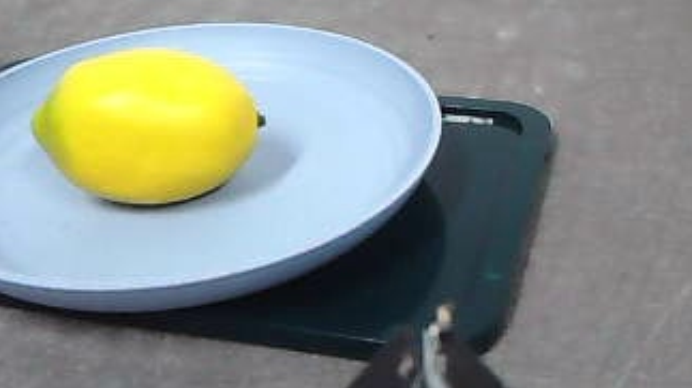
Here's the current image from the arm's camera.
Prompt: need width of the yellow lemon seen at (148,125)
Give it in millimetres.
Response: About 79 millimetres, judging by the image.

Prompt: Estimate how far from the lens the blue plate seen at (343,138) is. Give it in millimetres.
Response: The depth is 395 millimetres.

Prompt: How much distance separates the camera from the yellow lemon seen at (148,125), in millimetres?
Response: Maybe 334 millimetres.

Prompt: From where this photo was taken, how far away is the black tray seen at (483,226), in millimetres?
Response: Around 355 millimetres.

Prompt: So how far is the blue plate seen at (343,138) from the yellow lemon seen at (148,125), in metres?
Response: Looks like 0.087 metres.

